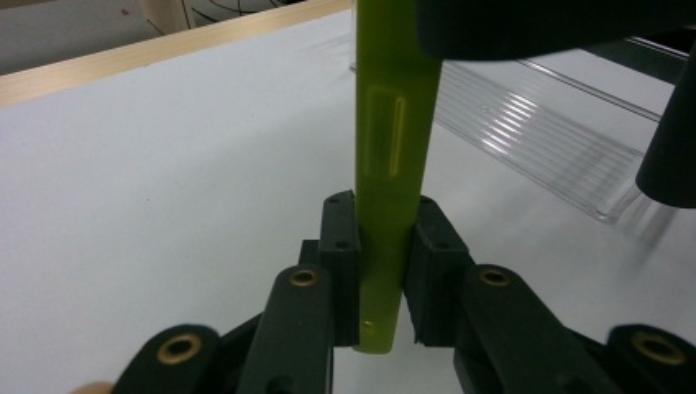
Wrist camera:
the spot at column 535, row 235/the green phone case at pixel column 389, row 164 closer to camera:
the green phone case at pixel column 389, row 164
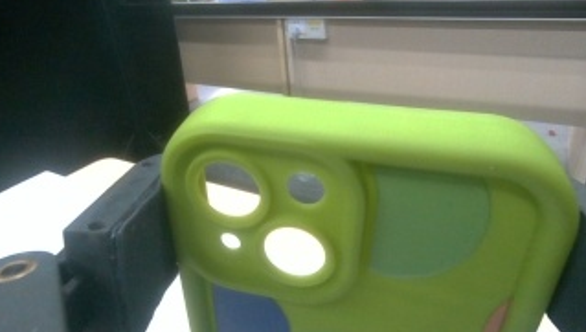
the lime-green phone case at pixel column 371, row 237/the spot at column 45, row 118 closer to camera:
the lime-green phone case at pixel column 371, row 237
